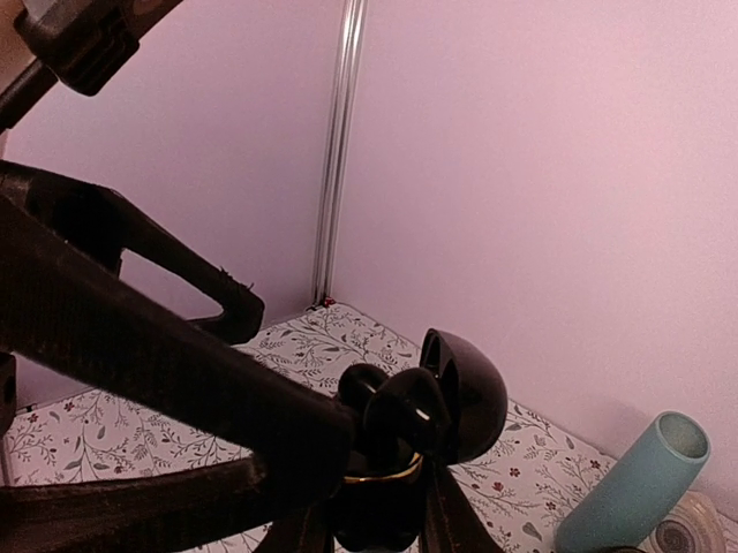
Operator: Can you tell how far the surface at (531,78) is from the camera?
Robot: 49.0 cm
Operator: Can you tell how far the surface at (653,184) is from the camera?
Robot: 41.0 cm
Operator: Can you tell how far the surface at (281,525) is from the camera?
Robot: 6.0 cm
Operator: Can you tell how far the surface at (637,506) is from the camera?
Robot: 27.2 cm
